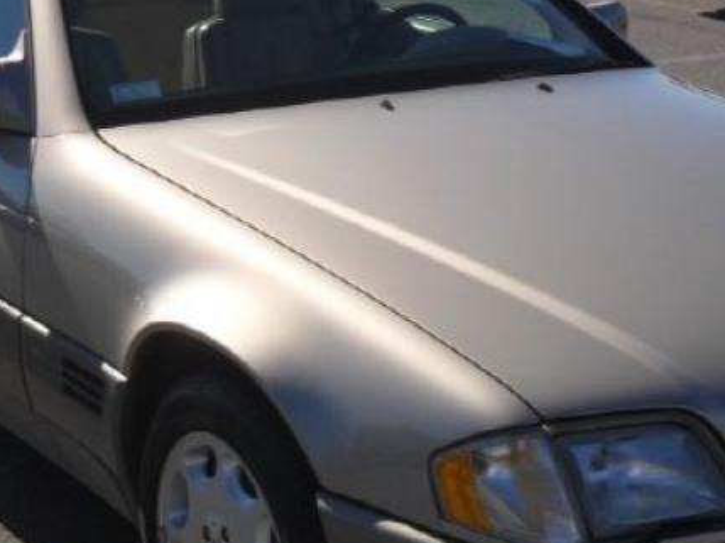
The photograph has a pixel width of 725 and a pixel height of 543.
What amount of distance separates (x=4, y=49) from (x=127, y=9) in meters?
0.31

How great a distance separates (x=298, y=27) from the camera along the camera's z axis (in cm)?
469

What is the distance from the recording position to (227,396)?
11.3ft

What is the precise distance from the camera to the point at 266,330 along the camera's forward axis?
3383 mm

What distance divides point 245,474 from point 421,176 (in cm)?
80

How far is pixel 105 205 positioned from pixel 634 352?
1.30 m

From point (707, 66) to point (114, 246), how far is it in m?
7.46

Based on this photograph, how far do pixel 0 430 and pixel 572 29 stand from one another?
6.26ft

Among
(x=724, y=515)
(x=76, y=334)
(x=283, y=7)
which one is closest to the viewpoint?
(x=724, y=515)

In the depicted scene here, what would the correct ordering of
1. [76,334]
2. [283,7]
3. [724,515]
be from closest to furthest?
[724,515], [76,334], [283,7]

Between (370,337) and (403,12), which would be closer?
(370,337)

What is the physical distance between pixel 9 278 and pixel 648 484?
5.88 feet

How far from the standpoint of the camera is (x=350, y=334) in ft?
10.7

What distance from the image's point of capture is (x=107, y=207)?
395 cm

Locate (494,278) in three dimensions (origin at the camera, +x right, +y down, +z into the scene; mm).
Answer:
(237, 12, 3403)

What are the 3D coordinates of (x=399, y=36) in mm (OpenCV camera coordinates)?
(94, -591, 4795)

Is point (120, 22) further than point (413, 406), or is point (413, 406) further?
point (120, 22)

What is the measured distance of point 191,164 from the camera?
4012 millimetres

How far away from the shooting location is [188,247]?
3.70 metres

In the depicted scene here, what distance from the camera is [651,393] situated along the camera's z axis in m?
3.06

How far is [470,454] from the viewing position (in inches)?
120

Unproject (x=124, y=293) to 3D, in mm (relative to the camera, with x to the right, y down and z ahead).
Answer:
(-472, 44, 3797)

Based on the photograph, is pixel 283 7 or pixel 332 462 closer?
pixel 332 462
